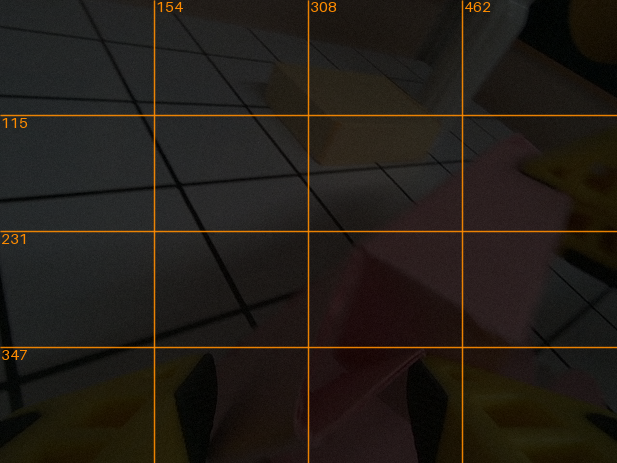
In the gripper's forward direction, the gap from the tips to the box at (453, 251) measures 18 millimeters.
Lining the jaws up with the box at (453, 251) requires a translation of 37 millimeters right and 24 millimeters up.
